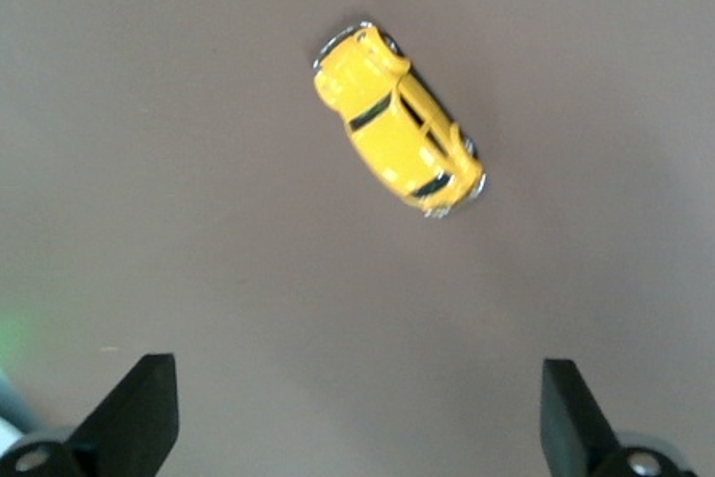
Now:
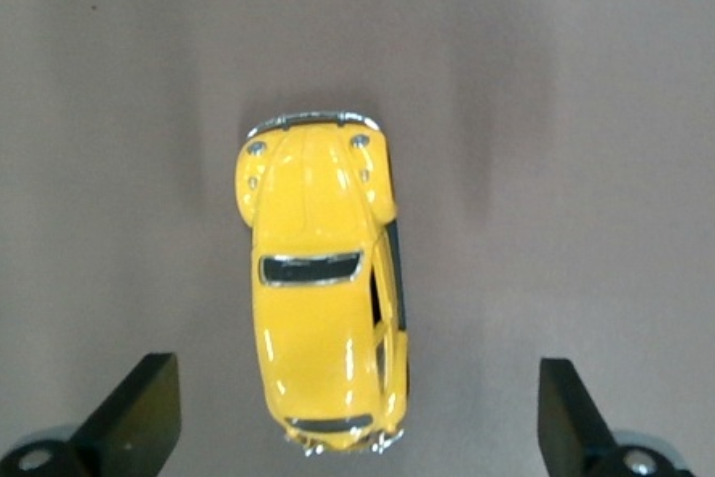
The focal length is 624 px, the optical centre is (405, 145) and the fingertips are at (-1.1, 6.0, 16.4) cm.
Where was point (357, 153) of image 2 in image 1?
[363, 44]
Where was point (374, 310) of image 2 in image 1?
[413, 118]
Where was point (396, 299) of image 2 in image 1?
[434, 105]
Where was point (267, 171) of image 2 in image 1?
[329, 78]
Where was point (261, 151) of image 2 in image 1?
[321, 70]
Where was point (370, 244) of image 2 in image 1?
[394, 86]
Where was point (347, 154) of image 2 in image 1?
[360, 48]
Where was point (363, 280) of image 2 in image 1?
[397, 105]
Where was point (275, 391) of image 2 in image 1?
[390, 176]
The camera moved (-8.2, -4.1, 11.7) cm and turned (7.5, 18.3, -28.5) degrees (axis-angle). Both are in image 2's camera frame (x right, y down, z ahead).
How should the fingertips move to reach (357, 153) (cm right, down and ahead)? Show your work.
In image 1: (363, 44)
Lens distortion: small
Without the rotation = (363, 44) rotated by (-7.5, -18.3, 28.5) degrees = (199, 62)
Parallax in x = 199 − 357 = -158 px
Pixels from centre = 199 − 405 = -206 px
Depth = (focal length × move right − pixels from centre × move ahead) / parallax = (624 × (-8.2) − (-206) × 11.7) / (-158) = (-5116.8 − (-2410.2)) / (-158) = -2706.6 / (-158) = 17.1 cm
Right of the camera = (x − centre x) × depth / focal length = (357 − 405) × 17.1 / 624 = -1.3 cm
Down from the camera = (y − centre y) × depth / focal length = (153 − 145) × 17.1 / 624 = 0.2 cm
From the fingertips = (right, down, depth) − fingertips = (-1.3, 0.2, 17.1) − (-1.1, 6.0, 16.4) = (-0.2, -5.8, 0.7) cm
Is that point where the fingertips would close? no
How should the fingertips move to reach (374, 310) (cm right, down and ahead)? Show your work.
In image 1: (413, 118)
Lens distortion: small
Without the rotation = (413, 118) rotated by (-7.5, -18.3, 28.5) degrees = (208, 155)
Parallax in x = 208 − 374 = -166 px
Pixels from centre = 208 − 405 = -197 px
Depth = (focal length × move right − pixels from centre × move ahead) / parallax = (624 × (-8.2) − (-197) × 11.7) / (-166) = (-5116.8 − (-2304.9)) / (-166) = -2811.9 / (-166) = 16.9 cm
Right of the camera = (x − centre x) × depth / focal length = (374 − 405) × 16.9 / 624 = -0.8 cm
Down from the camera = (y − centre y) × depth / focal length = (310 − 145) × 16.9 / 624 = 4.5 cm
From the fingertips = (right, down, depth) − fingertips = (-0.8, 4.5, 16.9) − (-1.1, 6.0, 16.4) = (0.3, -1.5, 0.5) cm
Is that point where the fingertips would close? maybe
